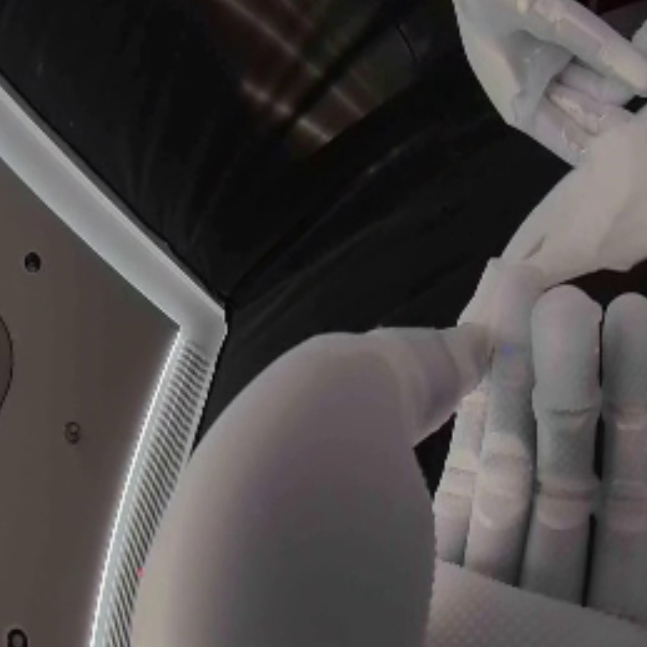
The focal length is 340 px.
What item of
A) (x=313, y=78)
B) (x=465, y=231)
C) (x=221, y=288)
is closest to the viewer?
(x=465, y=231)

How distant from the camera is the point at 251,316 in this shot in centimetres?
158.8

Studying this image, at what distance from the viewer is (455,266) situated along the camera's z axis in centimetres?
77.4

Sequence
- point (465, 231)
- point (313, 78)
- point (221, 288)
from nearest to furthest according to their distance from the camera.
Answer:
point (465, 231) < point (313, 78) < point (221, 288)

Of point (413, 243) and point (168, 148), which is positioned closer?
point (413, 243)

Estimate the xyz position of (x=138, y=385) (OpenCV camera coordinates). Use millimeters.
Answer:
(-769, 175, 1315)

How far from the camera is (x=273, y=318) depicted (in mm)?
1383

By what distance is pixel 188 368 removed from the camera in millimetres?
1516

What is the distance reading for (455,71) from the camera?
102.9 cm

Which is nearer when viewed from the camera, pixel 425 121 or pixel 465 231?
pixel 465 231

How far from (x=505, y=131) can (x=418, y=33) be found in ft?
1.346

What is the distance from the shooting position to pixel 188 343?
155.6 cm

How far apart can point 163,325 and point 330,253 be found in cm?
80.2

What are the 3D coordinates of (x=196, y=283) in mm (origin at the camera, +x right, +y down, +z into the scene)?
(-637, -172, 1681)

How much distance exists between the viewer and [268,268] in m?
1.587

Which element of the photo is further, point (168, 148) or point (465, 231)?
point (168, 148)

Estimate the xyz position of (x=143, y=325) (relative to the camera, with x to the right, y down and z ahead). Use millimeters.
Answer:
(-786, -16, 1415)

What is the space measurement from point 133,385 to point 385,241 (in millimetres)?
1074

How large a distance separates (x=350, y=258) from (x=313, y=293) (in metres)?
0.174

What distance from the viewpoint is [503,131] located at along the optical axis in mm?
883

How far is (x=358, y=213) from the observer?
1.264m

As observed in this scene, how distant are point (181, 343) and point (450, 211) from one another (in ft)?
4.023

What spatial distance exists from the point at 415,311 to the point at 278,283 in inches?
32.71
